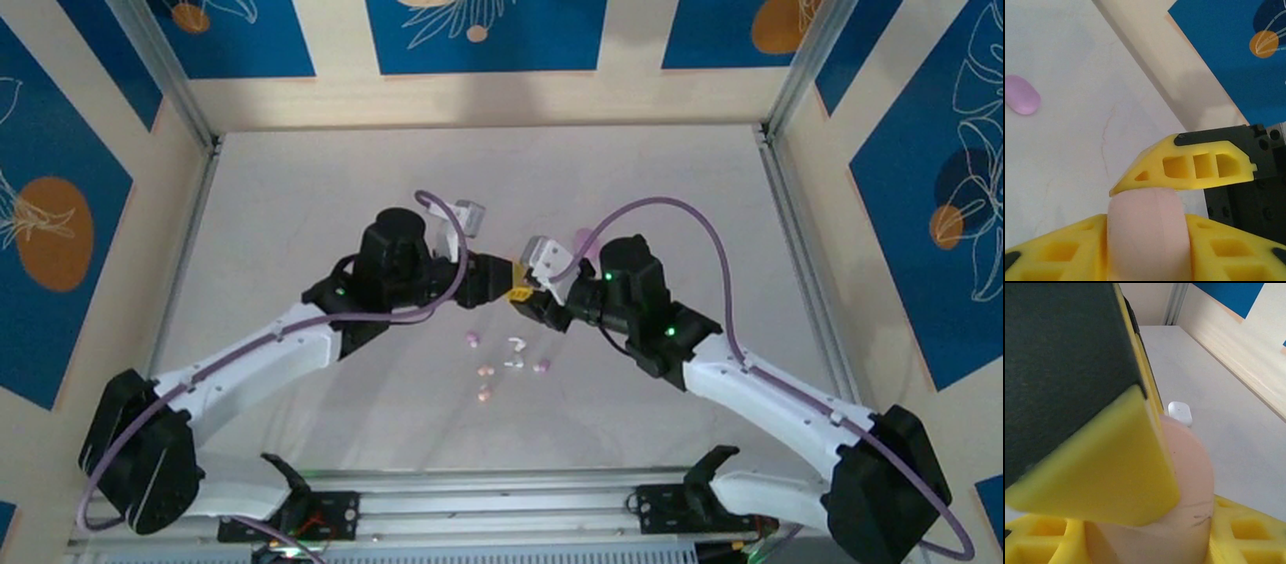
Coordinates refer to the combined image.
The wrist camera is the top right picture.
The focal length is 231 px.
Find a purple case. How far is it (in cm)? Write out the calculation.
Pixel: (1020, 96)
Endpoints: (1008, 106), (1030, 84)
Apparent size = sqrt((1030 - 1008)^2 + (106 - 84)^2) = 31 px
True size ≈ 4.5 cm
Distance from the camera = focal length * true size / apparent size = 231 * 4.5 / 31 = 33.5 cm
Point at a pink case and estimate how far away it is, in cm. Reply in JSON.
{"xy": [1147, 251], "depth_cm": 6.9}
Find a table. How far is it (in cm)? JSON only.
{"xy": [1042, 187], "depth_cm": 30.8}
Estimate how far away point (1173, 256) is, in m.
0.069
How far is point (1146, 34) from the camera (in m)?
0.671
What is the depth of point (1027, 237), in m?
0.269
